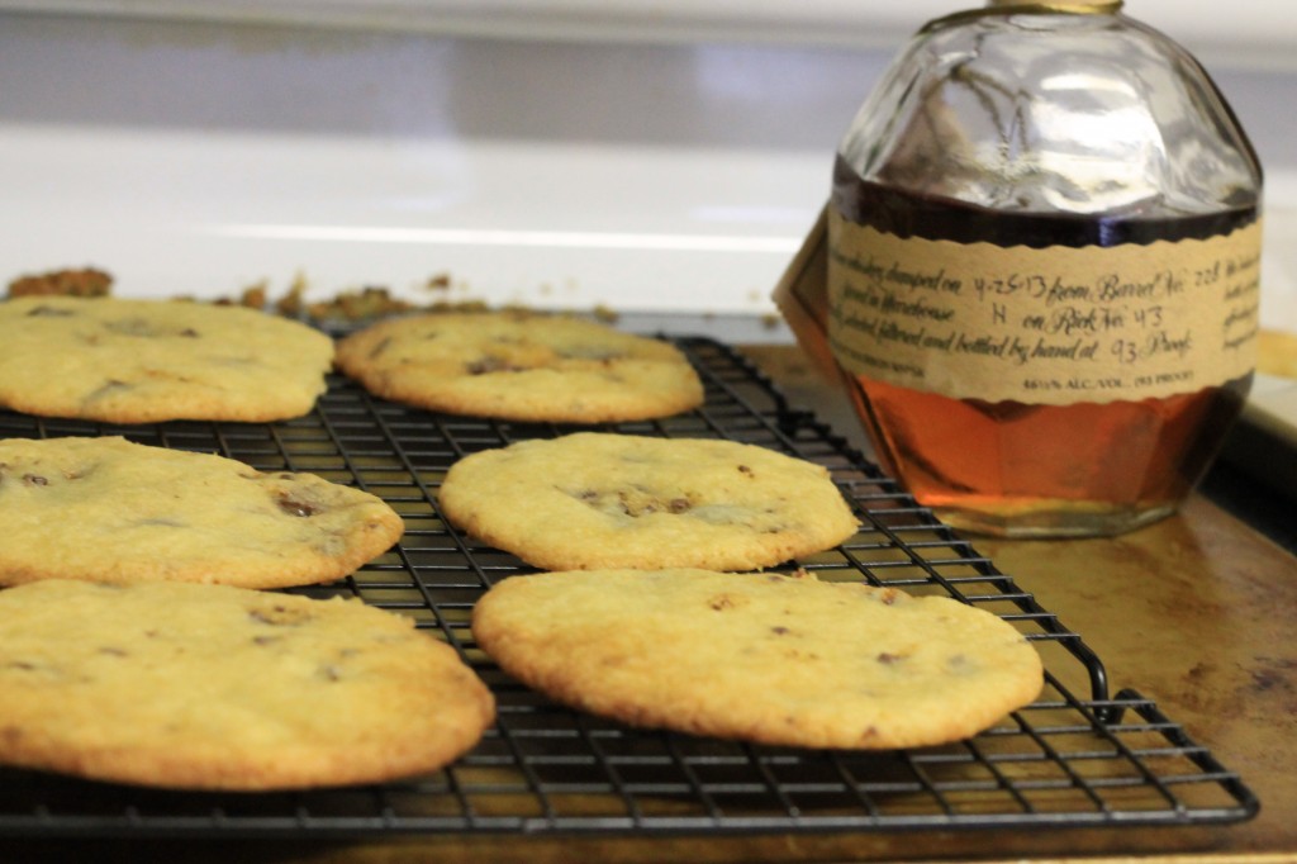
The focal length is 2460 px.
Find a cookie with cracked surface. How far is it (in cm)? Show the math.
Position in the image: (760, 655)
Edges: (473, 628), (1040, 683)
Apparent size = √((1040 - 473)² + (683 - 628)²) = 570 px
Actual size ≈ 10.0 cm
Depth = focal length · actual size / apparent size = 2460 · 10.0 / 570 = 43.2 cm
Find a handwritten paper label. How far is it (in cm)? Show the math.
Position in the image: (1045, 317)
Edges: (831, 309), (1255, 321)
Apparent size = √((1255 - 831)² + (321 - 309)²) = 424 px
Actual size ≈ 9.0 cm
Depth = focal length · actual size / apparent size = 2460 · 9.0 / 424 = 52.2 cm
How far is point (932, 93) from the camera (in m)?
0.54
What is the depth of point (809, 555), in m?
0.51
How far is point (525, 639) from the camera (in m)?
0.43
